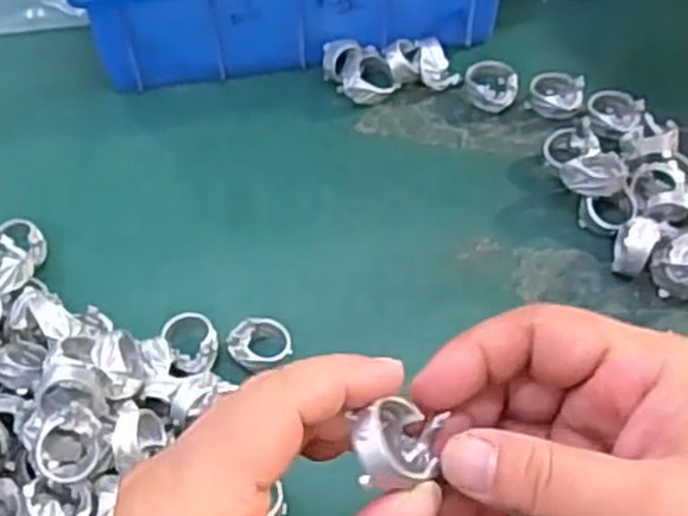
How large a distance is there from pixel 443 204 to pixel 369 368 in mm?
209

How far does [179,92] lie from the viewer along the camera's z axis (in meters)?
0.467

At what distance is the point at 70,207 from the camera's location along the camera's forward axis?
41.6 centimetres

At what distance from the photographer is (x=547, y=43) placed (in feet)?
1.599

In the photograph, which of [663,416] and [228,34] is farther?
[228,34]

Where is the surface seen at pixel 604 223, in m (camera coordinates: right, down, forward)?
(0.121, -0.016, 0.402)

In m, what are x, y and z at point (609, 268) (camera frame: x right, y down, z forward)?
(0.120, 0.005, 0.392)

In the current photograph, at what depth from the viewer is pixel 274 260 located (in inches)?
15.64

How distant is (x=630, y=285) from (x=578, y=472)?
0.193 m

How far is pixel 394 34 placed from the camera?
0.467 meters

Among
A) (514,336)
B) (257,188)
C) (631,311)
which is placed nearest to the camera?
(514,336)

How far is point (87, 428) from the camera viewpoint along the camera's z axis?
0.299 meters

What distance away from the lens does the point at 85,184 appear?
16.81 inches

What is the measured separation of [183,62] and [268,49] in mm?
48

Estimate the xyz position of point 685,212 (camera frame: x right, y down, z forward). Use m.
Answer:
(0.153, -0.020, 0.389)

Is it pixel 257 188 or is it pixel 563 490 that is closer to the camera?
pixel 563 490

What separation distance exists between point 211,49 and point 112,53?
0.176 ft

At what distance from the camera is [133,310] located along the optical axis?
379 millimetres

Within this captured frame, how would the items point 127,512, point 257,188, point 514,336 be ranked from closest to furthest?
point 127,512 → point 514,336 → point 257,188

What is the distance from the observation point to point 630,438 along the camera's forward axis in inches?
8.80

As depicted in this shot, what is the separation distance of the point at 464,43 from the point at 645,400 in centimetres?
30.3

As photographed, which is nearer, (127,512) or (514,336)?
(127,512)

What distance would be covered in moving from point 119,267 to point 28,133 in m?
0.122
